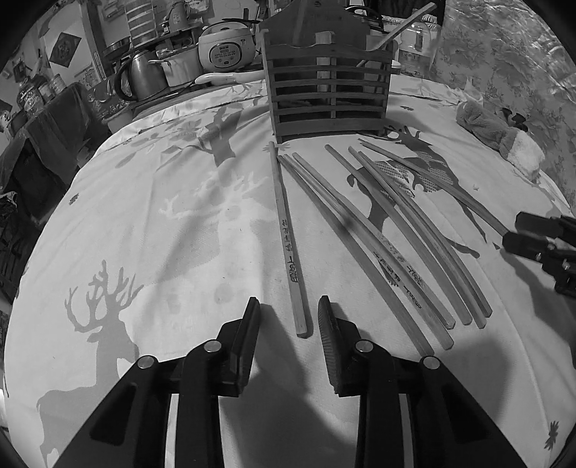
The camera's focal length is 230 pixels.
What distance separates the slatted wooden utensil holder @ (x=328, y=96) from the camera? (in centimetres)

roughly 22.0cm

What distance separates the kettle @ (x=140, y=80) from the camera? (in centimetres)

roughly 60.0cm

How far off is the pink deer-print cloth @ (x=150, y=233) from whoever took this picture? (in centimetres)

roughly 17.1cm

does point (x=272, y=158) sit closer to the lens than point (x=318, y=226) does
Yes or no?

no

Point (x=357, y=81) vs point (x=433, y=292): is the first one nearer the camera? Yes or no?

no

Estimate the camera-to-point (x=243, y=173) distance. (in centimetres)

roughly 21.2cm

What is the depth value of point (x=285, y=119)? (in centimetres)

roughly 23.8cm

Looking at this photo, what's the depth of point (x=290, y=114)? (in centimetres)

roughly 23.7cm

